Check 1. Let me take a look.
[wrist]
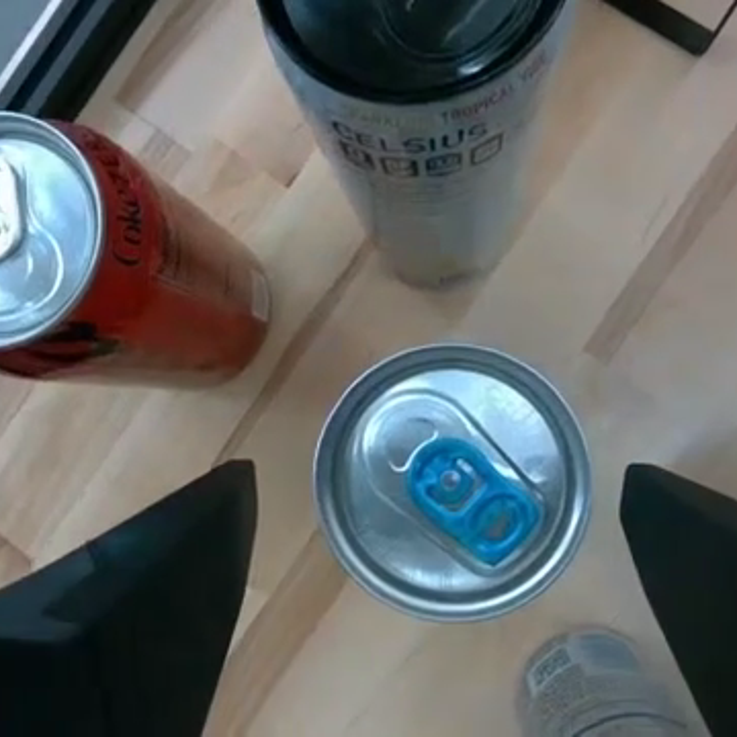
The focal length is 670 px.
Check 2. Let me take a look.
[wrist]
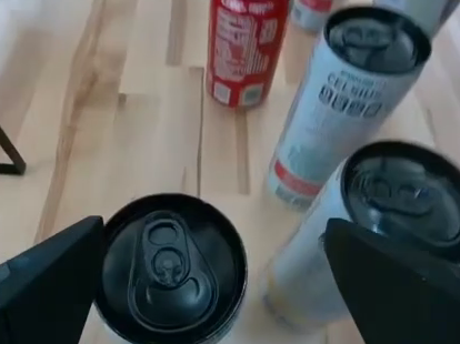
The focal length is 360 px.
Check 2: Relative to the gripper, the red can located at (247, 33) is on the right.
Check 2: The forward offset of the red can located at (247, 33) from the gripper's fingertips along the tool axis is 0.205 m.
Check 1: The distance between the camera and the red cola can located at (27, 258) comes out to 0.146 m.
